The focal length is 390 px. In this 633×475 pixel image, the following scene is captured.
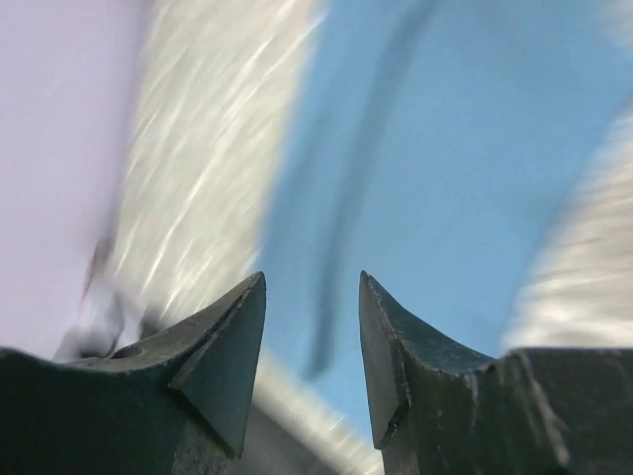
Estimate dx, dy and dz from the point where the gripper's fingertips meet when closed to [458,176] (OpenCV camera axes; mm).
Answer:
(104, -62, 136)

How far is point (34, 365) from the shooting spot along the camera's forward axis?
0.04 m

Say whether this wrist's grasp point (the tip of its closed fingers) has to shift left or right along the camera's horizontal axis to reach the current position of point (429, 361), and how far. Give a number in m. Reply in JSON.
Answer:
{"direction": "right", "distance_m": 0.024}

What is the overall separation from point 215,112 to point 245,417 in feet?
1.35

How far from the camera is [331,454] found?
0.35m

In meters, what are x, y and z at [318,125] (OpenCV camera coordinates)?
(-0.005, -0.104, 0.365)

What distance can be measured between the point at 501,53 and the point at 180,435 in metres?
0.30

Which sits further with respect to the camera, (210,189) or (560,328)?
(210,189)

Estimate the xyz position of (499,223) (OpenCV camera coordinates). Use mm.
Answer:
(121, -9, 268)

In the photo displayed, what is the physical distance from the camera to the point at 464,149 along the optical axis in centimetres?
28.3

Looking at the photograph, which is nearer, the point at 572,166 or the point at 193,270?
the point at 572,166

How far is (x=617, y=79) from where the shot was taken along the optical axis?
228 millimetres

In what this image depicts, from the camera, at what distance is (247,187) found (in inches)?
16.74

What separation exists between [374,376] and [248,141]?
0.36m

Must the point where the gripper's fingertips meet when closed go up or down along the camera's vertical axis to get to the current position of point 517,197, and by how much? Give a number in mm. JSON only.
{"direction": "up", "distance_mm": 44}

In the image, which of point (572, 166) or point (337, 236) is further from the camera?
point (337, 236)

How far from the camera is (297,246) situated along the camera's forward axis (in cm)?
38.0

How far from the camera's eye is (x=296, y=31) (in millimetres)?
383

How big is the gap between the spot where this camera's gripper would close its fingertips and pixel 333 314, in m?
0.21

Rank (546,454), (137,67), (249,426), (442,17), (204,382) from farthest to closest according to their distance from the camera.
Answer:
1. (137,67)
2. (249,426)
3. (442,17)
4. (204,382)
5. (546,454)

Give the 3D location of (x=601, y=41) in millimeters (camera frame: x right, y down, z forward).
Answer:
(168, -118, 233)

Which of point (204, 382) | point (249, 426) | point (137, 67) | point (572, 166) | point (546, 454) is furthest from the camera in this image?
point (137, 67)

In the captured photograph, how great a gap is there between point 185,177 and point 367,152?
27.0 centimetres

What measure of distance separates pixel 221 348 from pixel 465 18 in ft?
0.97

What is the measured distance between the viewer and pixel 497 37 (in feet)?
0.88

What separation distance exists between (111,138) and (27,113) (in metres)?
0.11

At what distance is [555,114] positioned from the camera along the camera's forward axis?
0.812 feet
